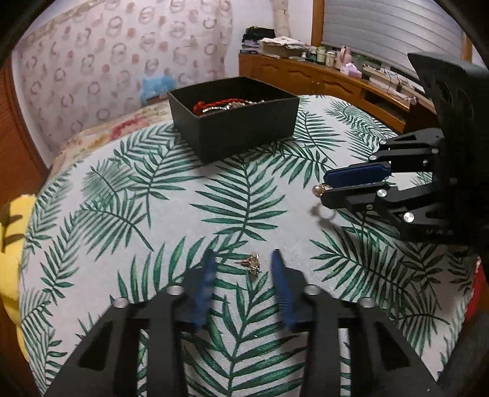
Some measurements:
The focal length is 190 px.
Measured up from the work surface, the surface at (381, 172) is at 47 millimeters.
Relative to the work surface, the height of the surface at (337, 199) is 26 millimeters.
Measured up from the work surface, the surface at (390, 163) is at 53 millimeters.
